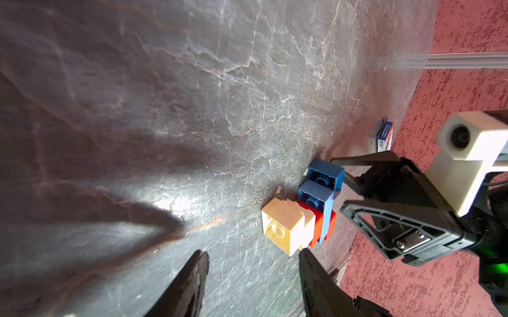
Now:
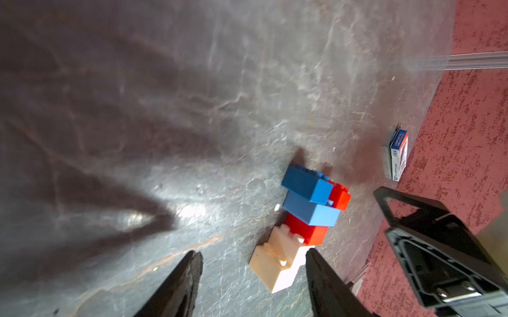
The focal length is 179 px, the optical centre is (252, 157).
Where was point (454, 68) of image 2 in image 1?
[432, 67]
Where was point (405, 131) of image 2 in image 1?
[391, 123]
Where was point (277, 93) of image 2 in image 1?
[285, 65]
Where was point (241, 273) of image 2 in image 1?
[242, 258]
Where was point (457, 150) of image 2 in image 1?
[432, 144]
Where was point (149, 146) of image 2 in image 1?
[152, 105]
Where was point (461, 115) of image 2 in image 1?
[437, 111]
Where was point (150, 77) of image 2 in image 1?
[156, 19]
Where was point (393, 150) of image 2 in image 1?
[379, 141]
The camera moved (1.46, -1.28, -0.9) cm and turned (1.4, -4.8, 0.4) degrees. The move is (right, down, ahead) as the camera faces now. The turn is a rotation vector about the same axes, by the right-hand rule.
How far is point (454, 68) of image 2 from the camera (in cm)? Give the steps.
In image 1: (432, 67)
Lens distortion: small
Corrected for the turn = (432, 67) rotated by (-1.4, 4.8, -0.4) degrees = (462, 63)
Shift in x = 462 - 454 = 8 px, too small to triangulate
Estimated depth ≈ 60.3 cm
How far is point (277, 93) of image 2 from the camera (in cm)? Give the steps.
In image 1: (285, 65)
Lens distortion: small, but non-square pixels can throw off triangulation
Estimated depth ≈ 13.1 cm
